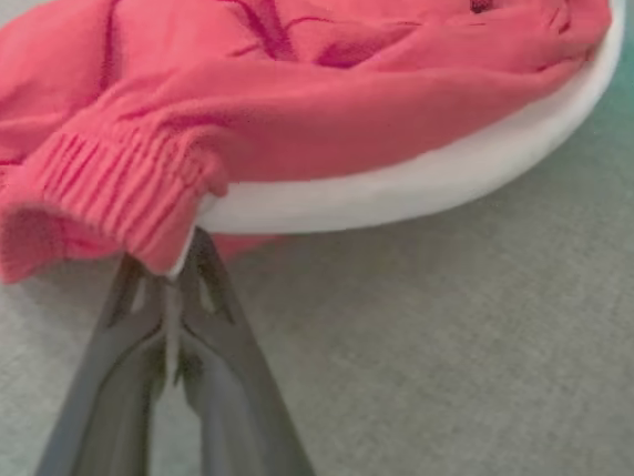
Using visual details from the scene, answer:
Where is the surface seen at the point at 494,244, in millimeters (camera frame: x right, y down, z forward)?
(55, 2, 193)

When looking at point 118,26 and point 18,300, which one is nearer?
point 18,300

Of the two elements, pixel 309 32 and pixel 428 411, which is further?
pixel 309 32

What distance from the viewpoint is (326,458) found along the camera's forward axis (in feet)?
0.44

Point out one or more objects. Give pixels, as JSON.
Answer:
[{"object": "elastic waistband", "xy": [125, 193]}]

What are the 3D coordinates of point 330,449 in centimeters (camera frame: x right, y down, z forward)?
(0.3, 5.0, 13.6)

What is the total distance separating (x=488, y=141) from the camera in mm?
167

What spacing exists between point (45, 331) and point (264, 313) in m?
0.06

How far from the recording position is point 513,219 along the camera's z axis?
20.3cm

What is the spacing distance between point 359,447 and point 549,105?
117 millimetres

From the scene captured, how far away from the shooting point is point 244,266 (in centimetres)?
16.6

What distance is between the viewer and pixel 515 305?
178 mm

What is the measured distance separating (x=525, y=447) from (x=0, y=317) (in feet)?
0.45

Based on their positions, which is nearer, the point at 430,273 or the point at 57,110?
the point at 57,110

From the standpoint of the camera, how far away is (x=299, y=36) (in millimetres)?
178

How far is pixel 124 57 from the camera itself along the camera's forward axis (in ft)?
0.54

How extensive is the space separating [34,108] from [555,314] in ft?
0.55

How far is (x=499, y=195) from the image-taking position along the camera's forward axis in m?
0.21
